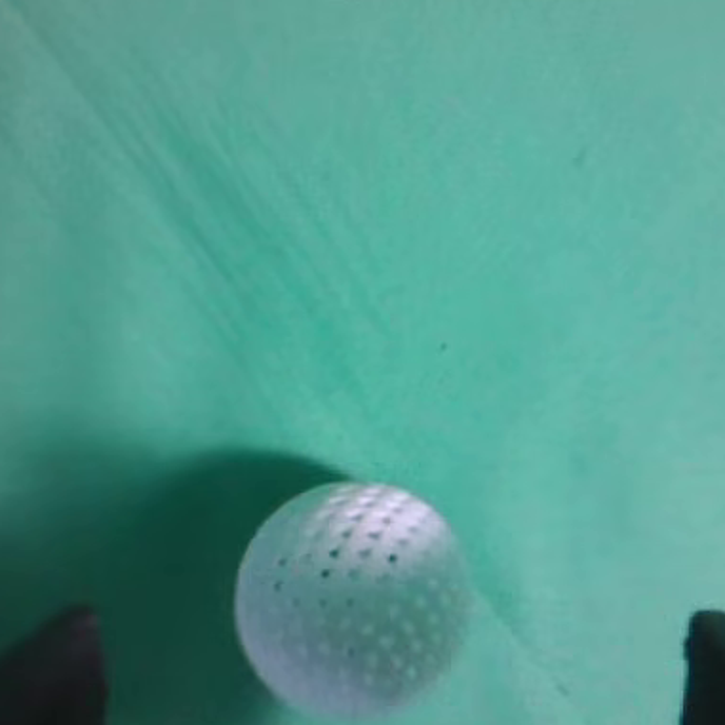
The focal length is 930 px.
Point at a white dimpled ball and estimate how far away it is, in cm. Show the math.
Position in the image: (354, 598)
Endpoints: (236, 600), (469, 600)
Span in pixels = 469 - 236 = 233 px
Real span ≈ 4.0 cm
Depth = focal length · real span / span in pixels = 930 · 4.0 / 233 = 16.0 cm
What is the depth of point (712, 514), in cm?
18.6
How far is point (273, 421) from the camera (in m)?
0.19
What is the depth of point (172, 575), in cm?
19.2
